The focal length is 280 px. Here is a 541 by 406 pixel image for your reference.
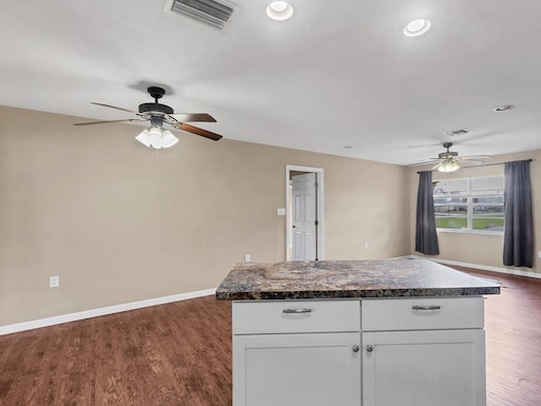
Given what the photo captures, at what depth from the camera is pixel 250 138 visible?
4.49 metres

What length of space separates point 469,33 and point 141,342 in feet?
11.9

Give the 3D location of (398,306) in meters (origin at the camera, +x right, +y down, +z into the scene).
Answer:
(0.62, 0.49, 1.31)

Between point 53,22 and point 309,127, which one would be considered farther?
point 309,127

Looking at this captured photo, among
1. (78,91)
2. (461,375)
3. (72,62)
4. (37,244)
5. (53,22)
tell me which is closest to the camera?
(461,375)

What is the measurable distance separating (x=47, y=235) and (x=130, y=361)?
6.01 ft

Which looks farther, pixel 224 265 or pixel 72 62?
pixel 224 265

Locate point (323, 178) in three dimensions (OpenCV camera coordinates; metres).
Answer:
(1.07, -0.48, 5.55)

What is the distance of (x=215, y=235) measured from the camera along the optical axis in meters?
4.41

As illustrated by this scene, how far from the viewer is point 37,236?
333 cm

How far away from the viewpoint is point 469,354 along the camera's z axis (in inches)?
50.7

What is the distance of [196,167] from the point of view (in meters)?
4.26

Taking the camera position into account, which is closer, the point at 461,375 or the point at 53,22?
the point at 461,375

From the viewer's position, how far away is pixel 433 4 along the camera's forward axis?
1441 mm

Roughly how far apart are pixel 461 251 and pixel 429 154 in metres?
2.32

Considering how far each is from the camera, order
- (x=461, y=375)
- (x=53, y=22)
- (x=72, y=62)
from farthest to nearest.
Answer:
(x=72, y=62) > (x=53, y=22) > (x=461, y=375)

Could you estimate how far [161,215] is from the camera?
4002 mm

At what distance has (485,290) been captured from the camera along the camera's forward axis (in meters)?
1.29

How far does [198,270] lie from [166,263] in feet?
1.57

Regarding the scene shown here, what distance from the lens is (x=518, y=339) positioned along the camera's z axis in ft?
8.49

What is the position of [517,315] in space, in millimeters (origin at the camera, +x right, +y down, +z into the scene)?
(2953, 1347, 3150)

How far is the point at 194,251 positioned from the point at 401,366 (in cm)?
340

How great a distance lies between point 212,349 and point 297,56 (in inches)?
102
